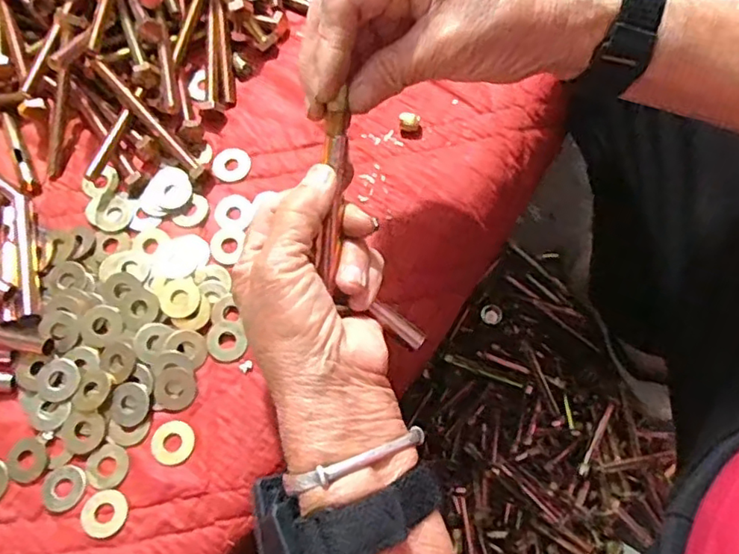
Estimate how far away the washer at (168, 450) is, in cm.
34.0
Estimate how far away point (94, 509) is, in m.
0.326
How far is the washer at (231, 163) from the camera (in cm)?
40.1
